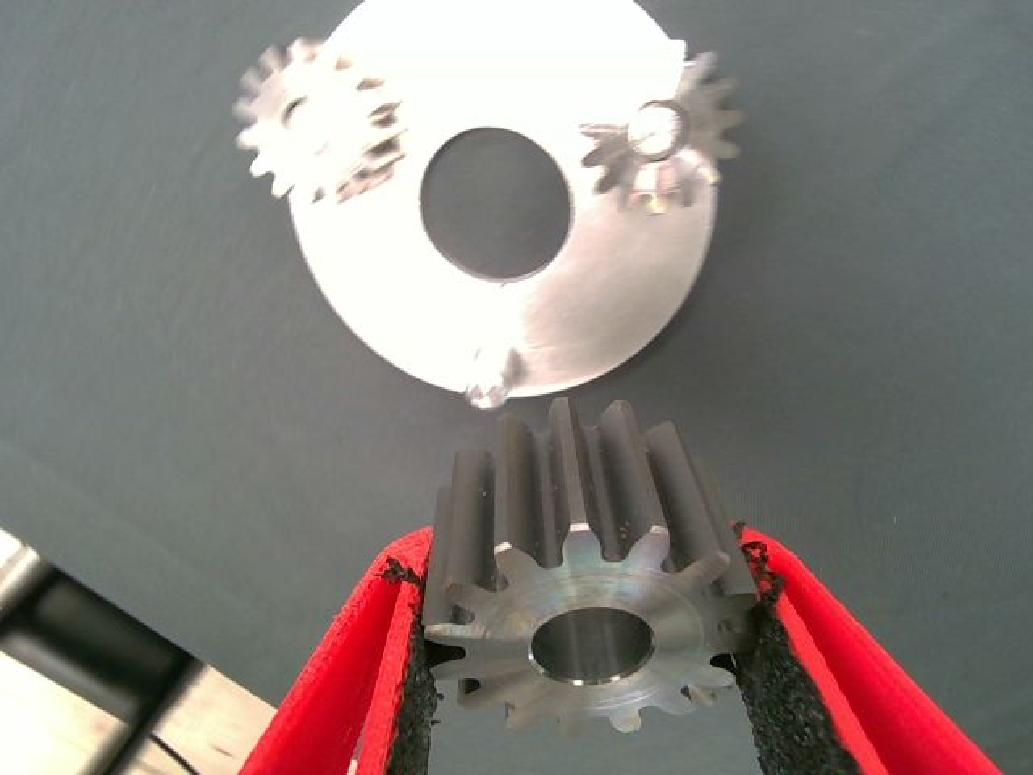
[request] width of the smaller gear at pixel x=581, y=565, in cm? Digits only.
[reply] 3.9
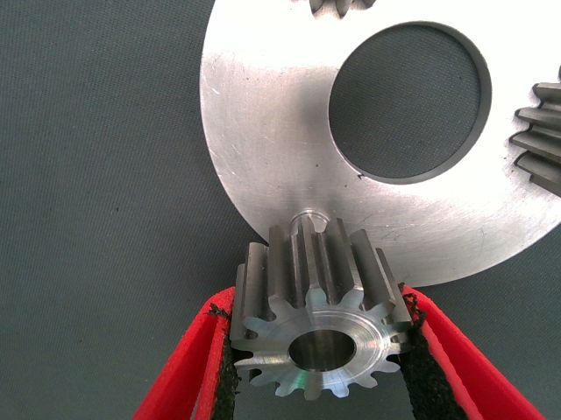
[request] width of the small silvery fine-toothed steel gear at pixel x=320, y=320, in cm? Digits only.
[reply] 4.2
